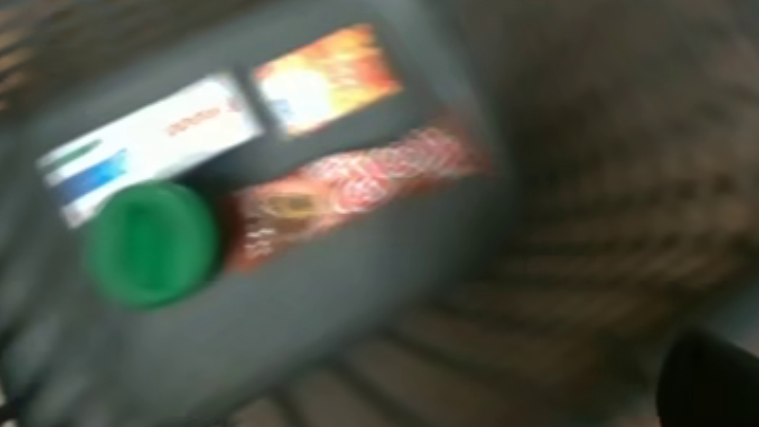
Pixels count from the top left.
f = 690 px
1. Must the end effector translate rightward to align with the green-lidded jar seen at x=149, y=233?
no
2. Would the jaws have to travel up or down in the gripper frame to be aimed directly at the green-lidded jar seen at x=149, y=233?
down
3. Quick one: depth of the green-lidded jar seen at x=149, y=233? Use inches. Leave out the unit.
14.8
